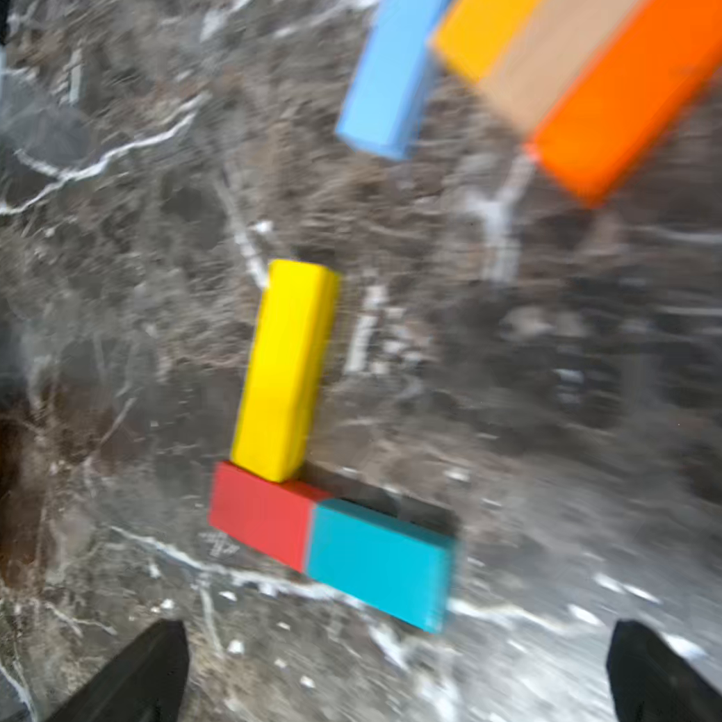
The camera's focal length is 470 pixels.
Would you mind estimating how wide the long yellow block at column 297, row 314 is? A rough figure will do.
3 centimeters.
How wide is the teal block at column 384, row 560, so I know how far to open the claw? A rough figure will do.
3 centimeters.
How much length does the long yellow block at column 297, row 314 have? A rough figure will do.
9 centimeters.
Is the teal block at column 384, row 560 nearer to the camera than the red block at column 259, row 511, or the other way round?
The teal block.
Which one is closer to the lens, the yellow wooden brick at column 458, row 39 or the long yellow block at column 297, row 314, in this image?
The yellow wooden brick.
